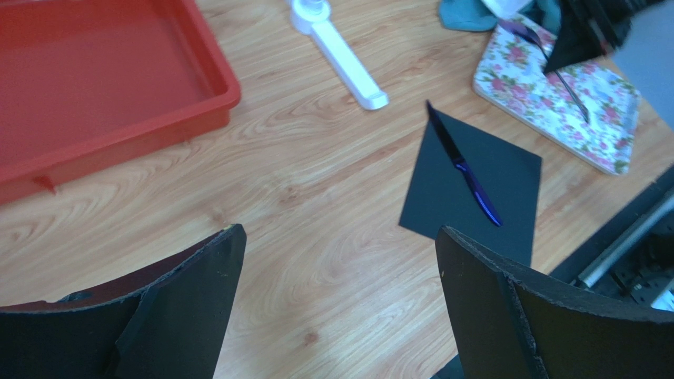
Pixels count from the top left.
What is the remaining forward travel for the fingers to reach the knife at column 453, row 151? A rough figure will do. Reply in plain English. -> Roughly 290 mm.
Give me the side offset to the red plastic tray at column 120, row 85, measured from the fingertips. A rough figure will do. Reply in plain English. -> 282 mm left to line up with the red plastic tray at column 120, row 85.
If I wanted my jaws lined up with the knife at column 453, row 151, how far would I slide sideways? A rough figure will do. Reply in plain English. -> 163 mm right, approximately.
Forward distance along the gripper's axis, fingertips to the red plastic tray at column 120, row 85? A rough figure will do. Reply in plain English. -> 295 mm more.
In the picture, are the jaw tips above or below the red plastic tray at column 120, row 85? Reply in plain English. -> In the picture, the jaw tips are below the red plastic tray at column 120, row 85.
